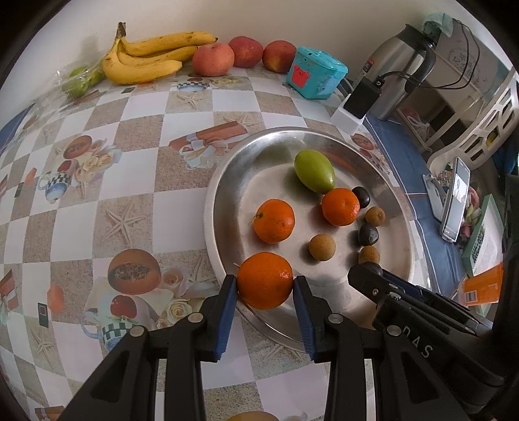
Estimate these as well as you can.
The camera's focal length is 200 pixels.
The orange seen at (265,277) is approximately 32mm in width.
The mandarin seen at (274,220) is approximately 33mm in width.
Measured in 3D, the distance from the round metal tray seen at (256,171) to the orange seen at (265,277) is 128mm.
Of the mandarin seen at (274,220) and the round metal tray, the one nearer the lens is the mandarin.
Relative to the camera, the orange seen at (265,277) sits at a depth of 105mm.
